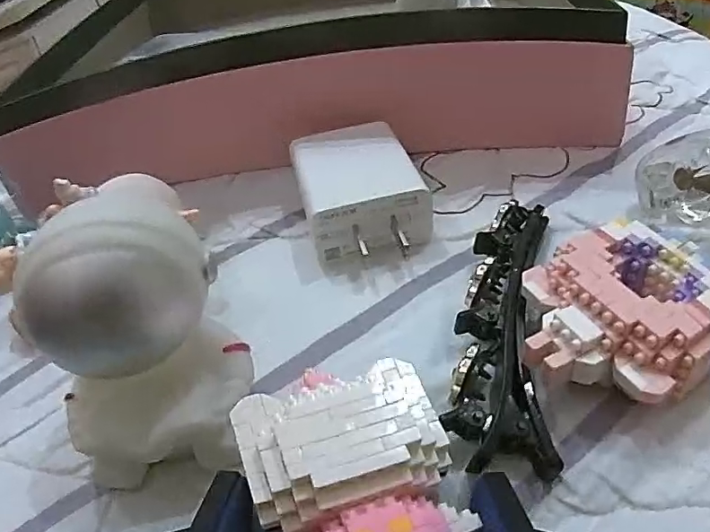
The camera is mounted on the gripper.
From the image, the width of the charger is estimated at 38 mm.
